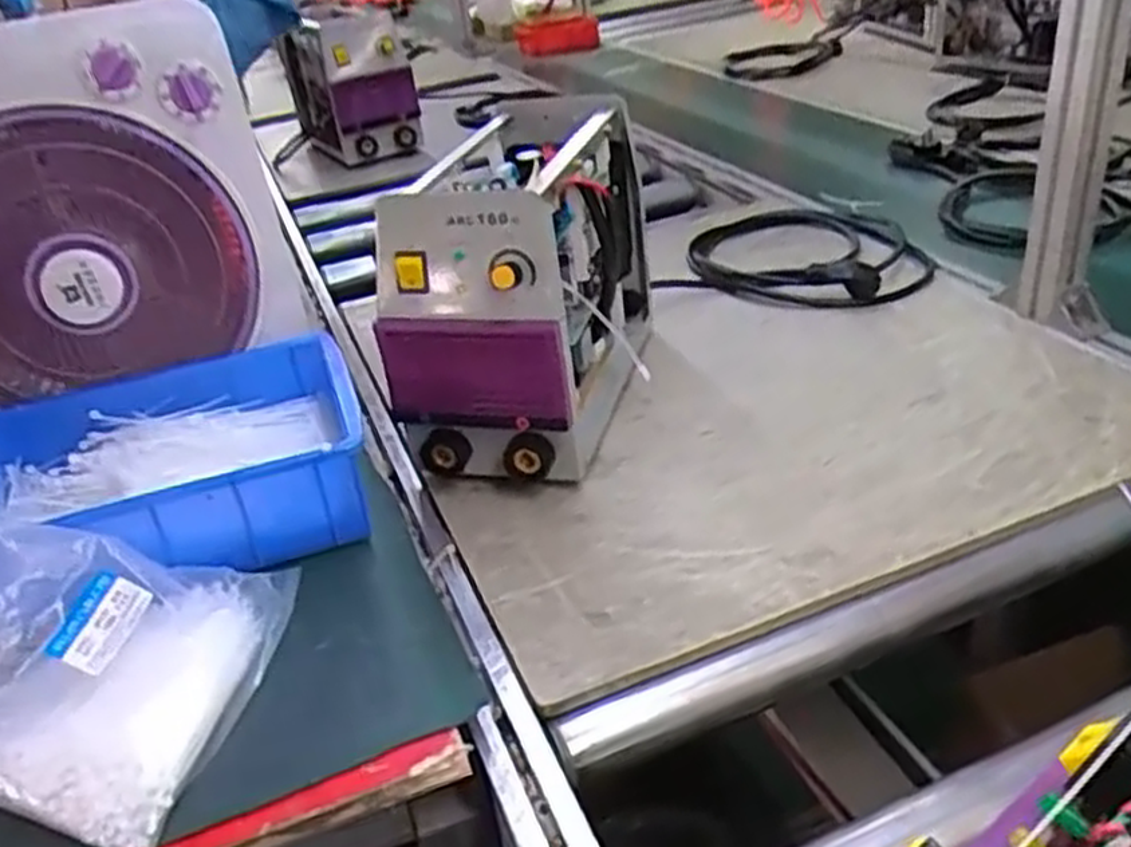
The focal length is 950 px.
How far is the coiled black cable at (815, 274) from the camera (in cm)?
111.8
